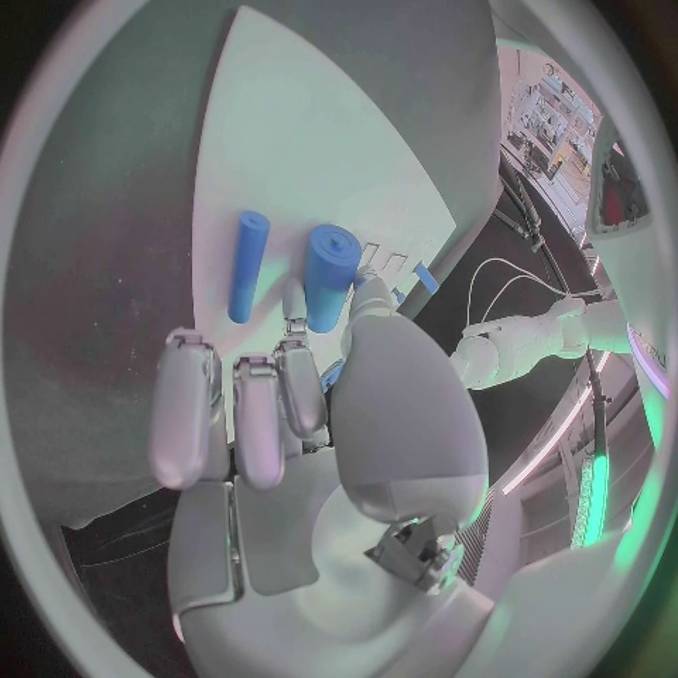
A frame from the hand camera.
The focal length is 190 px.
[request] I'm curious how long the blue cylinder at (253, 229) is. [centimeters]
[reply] That's around 4.7 cm.
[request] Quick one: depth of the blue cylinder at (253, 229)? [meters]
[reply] Around 0.069 m.
